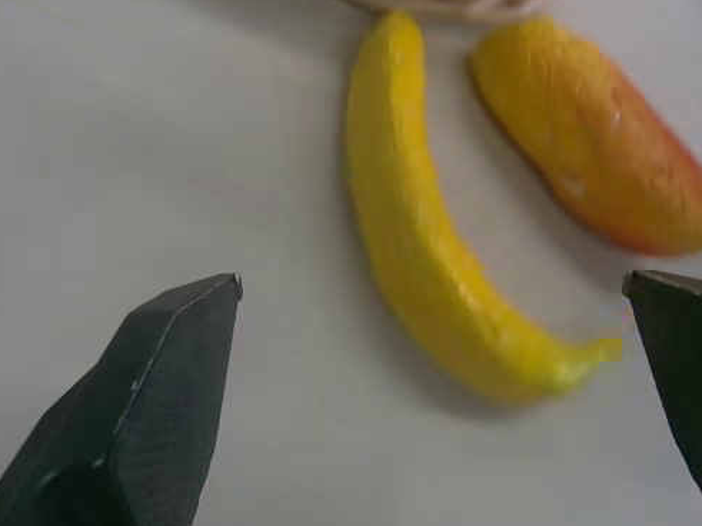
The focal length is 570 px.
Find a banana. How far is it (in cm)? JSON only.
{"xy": [511, 362], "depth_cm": 16.1}
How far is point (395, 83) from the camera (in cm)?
19.1
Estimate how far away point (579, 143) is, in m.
0.203
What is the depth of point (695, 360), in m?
0.080
